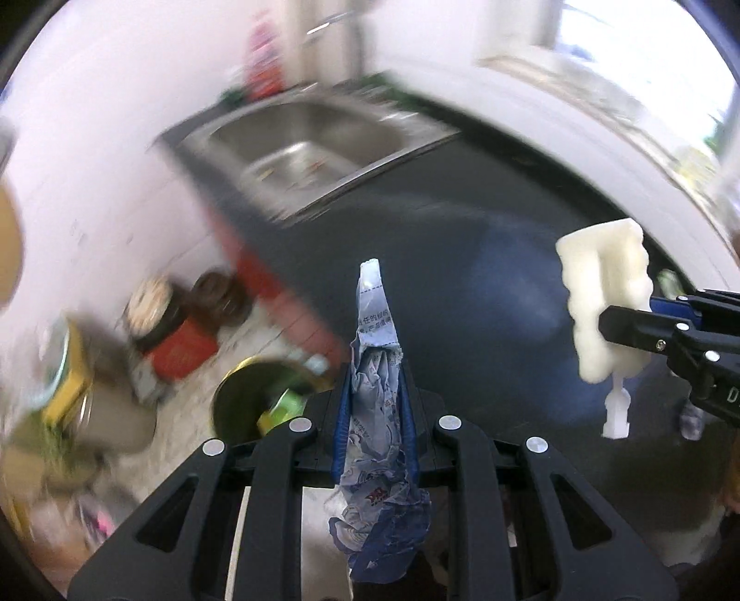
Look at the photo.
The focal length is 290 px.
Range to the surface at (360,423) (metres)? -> 0.106 metres.
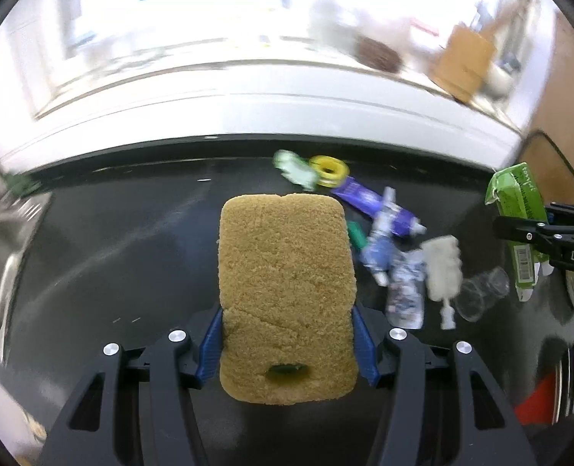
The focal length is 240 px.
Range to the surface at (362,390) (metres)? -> 0.210 metres.
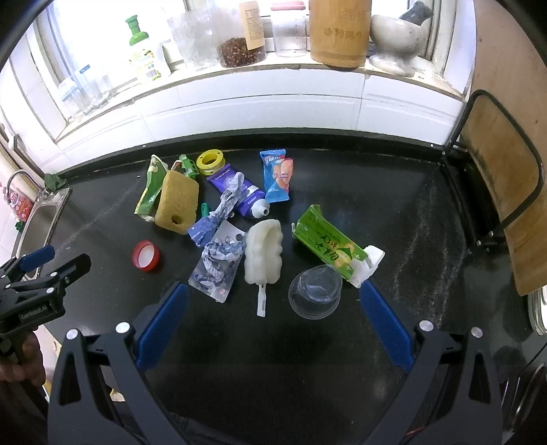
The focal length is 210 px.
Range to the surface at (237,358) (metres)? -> 0.240 metres.
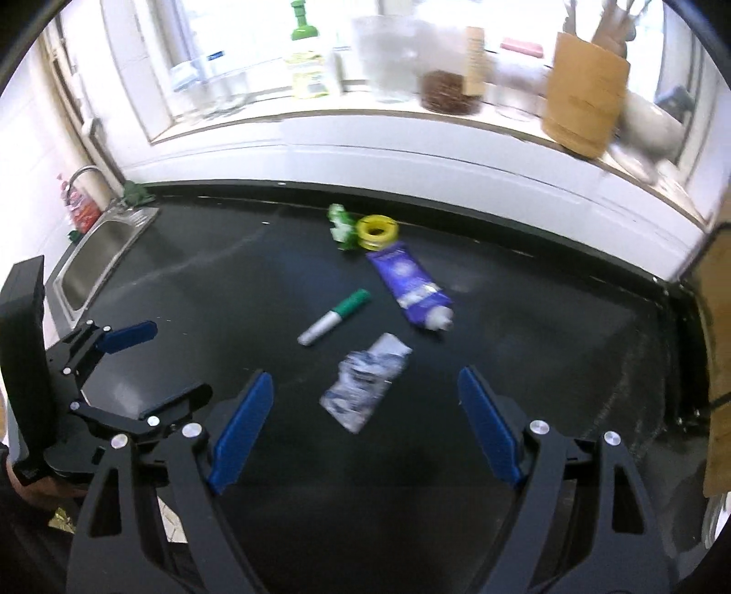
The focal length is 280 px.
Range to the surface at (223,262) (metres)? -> 0.424 metres.
